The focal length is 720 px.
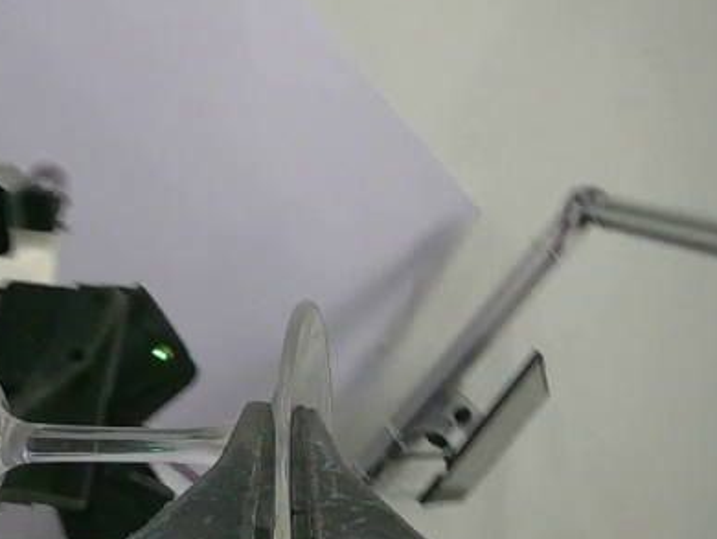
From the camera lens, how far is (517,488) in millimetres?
1167

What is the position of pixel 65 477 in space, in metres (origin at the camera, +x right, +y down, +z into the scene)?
(-0.124, 0.088, 0.288)

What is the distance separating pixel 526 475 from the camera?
3.837 ft

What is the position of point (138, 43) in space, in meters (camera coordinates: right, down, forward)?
(-0.223, -0.229, 0.731)

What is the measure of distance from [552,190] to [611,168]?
11.0cm

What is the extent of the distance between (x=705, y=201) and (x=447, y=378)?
0.605 m

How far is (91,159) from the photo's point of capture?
729 millimetres

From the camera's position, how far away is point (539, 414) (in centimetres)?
115.0

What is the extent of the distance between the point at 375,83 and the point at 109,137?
32.5 cm

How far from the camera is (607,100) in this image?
3.512ft

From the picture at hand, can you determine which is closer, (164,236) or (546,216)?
(164,236)

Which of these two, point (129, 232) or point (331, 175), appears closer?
point (129, 232)

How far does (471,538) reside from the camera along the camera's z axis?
1.139 metres

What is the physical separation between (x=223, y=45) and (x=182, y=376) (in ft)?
1.504

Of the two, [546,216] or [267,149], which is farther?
[546,216]

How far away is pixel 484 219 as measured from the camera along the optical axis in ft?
3.313

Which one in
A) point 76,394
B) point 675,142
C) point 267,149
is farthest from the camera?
point 675,142

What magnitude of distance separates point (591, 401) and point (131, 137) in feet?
2.773

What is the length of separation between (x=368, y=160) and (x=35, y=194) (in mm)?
581

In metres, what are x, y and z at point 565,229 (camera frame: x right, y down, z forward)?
(0.247, -0.047, 0.895)

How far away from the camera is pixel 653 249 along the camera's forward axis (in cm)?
118.2

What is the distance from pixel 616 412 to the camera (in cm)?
124.0

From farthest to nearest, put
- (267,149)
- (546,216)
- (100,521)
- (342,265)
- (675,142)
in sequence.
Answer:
(675,142), (546,216), (342,265), (267,149), (100,521)
